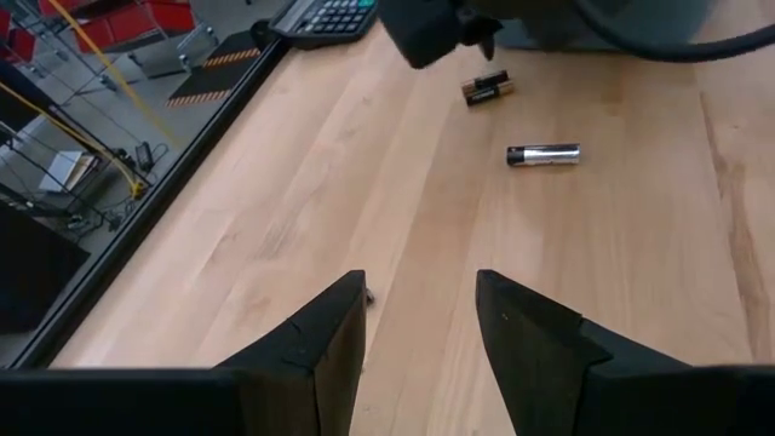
Is the pixel column number of the silvery battery at (541, 154) lower than that of the image's centre column?
[A] no [B] yes
-> [A] no
Which way, left or right, should a helper shove the silvery battery at (541, 154), as seen by the camera, so the gap between it and the gripper grows?
[A] right [B] left
-> [A] right
